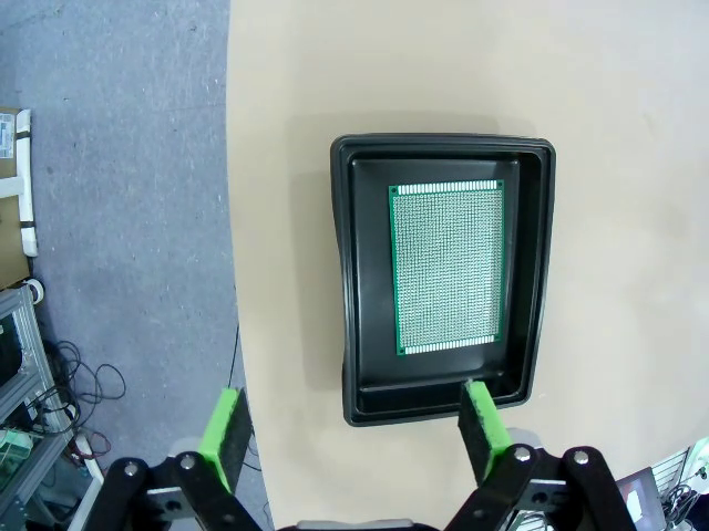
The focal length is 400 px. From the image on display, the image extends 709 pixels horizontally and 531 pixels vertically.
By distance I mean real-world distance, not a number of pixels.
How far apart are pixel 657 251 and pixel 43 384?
61.17 inches

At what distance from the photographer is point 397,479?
32.0cm

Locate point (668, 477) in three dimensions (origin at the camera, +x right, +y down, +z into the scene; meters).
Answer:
(0.701, 0.461, 0.602)

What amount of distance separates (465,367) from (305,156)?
0.630 ft

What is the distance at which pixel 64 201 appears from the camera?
1.01 m

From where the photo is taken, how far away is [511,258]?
269 mm

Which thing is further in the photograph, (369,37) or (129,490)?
(369,37)

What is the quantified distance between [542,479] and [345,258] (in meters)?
0.16

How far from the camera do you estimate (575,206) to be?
0.879 feet

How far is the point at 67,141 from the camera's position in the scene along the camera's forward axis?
0.96 meters

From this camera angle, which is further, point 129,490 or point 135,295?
point 135,295

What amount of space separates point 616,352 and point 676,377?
135mm

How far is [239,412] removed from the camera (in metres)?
0.12

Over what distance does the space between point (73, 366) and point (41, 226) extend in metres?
0.52

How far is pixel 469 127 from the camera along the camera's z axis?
0.24 meters

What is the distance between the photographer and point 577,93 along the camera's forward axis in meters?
0.24

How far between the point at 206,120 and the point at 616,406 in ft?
3.62

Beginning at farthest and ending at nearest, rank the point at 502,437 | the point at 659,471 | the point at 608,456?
the point at 659,471, the point at 608,456, the point at 502,437

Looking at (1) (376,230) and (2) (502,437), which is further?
(1) (376,230)

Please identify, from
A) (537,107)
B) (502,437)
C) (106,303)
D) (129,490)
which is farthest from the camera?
(106,303)

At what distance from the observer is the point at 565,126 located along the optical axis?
0.822ft

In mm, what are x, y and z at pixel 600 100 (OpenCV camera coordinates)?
(190, -132, 247)

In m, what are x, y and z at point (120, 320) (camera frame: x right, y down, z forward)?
(-0.761, 0.159, 1.138)
